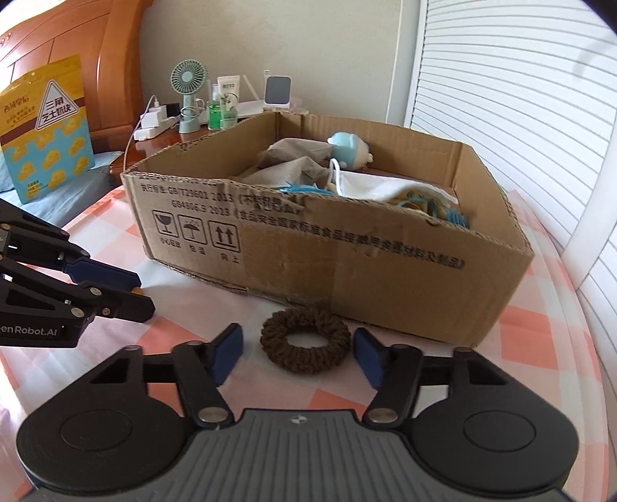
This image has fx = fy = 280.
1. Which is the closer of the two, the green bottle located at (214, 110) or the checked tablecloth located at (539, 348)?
The checked tablecloth, by the look of it.
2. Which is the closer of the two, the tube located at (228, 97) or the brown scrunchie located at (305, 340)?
The brown scrunchie, by the look of it.
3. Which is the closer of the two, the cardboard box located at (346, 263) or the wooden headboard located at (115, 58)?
The cardboard box, by the look of it.
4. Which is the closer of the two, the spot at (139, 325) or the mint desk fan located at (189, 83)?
The spot at (139, 325), by the look of it.
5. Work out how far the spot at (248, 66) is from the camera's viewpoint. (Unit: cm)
Roughly 74.8 cm.
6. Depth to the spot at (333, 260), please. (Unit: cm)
It's roughly 14.5 cm from the lens.
